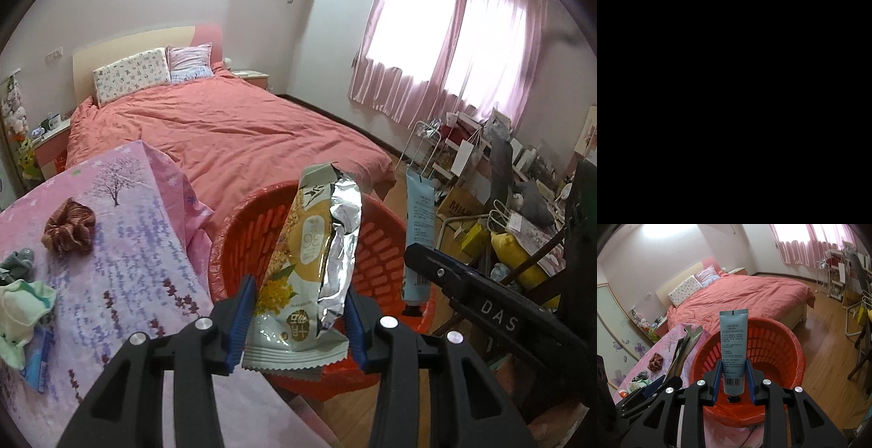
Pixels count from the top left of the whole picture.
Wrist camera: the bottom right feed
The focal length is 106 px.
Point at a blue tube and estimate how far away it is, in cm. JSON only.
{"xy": [733, 344], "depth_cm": 11.3}
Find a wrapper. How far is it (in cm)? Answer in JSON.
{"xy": [684, 350], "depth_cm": 16.0}
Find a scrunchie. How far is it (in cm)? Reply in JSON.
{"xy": [655, 361], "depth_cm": 28.4}
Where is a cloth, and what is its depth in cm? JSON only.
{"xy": [671, 342], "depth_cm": 36.7}
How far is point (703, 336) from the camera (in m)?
0.544
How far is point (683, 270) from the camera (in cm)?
170.8
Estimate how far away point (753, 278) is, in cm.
121.9
